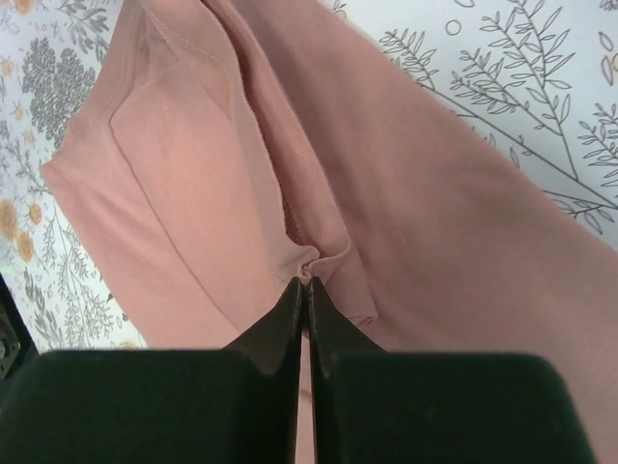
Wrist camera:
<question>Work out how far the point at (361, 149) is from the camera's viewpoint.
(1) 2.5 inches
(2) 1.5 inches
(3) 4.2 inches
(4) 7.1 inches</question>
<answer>(4) 7.1 inches</answer>
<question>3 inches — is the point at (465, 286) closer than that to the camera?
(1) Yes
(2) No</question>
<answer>(2) No</answer>
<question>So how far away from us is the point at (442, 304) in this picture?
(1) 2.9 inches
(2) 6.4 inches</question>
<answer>(2) 6.4 inches</answer>
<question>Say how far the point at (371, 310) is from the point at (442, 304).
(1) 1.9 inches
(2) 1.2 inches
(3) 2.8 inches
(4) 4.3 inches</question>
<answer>(2) 1.2 inches</answer>
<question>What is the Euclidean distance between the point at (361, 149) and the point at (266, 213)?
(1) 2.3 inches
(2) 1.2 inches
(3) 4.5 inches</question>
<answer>(1) 2.3 inches</answer>
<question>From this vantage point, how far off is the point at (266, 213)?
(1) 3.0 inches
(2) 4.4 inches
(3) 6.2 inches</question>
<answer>(3) 6.2 inches</answer>
